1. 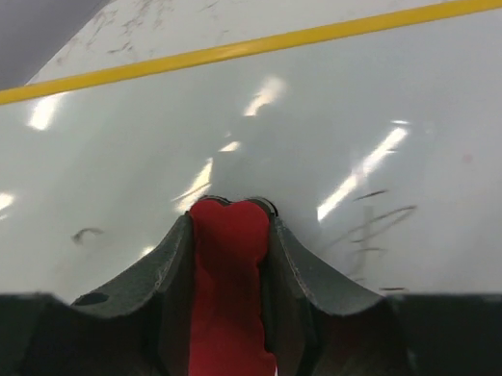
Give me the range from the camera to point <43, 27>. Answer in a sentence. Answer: It's about 40.5 centimeters away.
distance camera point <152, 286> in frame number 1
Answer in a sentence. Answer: It's roughly 8.0 centimeters from the lens.
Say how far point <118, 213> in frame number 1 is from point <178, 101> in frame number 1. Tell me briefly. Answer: Best guess: 5.5 centimeters.
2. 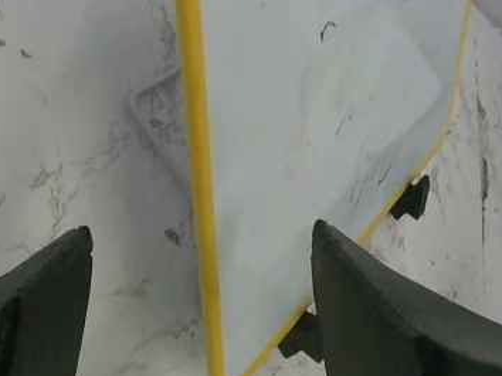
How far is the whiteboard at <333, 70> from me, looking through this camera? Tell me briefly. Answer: Somewhere near 24.2 centimeters.
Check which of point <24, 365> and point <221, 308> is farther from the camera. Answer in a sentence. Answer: Point <221, 308> is farther.
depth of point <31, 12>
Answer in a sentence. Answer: It's about 26.2 centimeters away.
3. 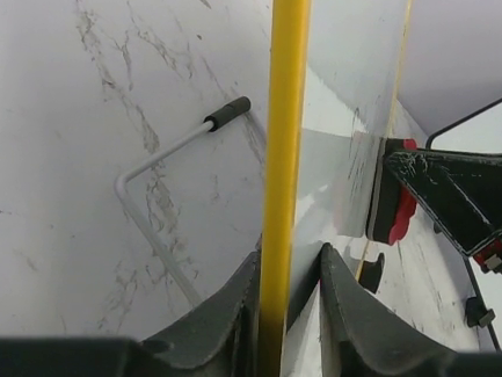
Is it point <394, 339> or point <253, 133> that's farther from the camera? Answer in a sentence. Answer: Point <253, 133> is further away.
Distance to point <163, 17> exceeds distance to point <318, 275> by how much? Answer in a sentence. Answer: Point <163, 17> sits 15.5 centimeters further back.
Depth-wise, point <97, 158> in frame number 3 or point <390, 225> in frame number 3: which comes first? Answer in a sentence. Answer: It's point <97, 158> in frame number 3.
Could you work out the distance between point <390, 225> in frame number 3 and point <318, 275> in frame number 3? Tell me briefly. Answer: About 18.5 centimeters apart.
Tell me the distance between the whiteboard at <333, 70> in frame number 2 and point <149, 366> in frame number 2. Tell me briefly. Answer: ~15.7 centimeters
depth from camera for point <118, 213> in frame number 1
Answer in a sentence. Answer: I'd estimate 16.0 centimeters.
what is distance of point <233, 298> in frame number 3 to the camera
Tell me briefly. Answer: About 10.0 centimeters from the camera.
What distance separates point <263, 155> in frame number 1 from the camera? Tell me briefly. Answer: 14.9 centimeters, roughly.
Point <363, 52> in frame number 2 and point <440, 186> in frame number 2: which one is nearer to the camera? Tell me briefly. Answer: Going with point <363, 52> in frame number 2.
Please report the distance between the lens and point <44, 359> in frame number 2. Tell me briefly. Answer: Maybe 10.4 centimeters.
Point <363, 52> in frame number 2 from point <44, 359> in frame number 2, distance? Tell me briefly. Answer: Just about 20.7 centimeters.
